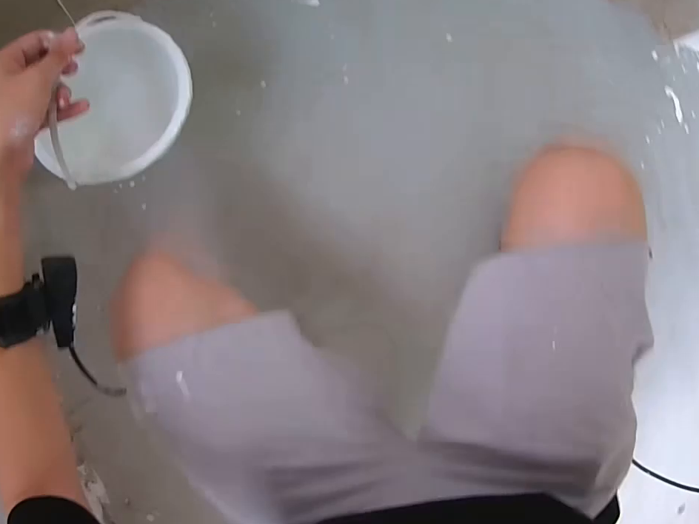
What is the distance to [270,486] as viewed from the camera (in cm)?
38.5

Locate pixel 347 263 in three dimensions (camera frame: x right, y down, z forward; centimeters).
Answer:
(-0.3, 0.2, 75.0)

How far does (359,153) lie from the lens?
75.4 cm

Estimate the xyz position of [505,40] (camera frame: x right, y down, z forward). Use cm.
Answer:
(29.6, -43.3, 76.9)

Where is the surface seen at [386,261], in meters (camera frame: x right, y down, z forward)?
(0.062, 0.000, 0.760)

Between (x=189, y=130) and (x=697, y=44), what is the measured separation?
118.0 centimetres

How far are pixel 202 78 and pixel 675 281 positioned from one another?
1.07 metres

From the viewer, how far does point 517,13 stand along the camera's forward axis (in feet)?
2.52

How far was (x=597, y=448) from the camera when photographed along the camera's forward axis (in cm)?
31.3

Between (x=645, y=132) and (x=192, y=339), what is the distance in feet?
3.16

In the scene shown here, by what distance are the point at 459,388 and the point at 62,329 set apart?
0.34 meters

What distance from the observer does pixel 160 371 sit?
383mm

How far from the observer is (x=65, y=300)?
30.5 centimetres

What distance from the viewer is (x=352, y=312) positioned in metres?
0.74

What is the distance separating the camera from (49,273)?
29.8 cm

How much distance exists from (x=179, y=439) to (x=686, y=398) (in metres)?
1.14

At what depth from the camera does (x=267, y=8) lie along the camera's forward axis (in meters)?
0.71
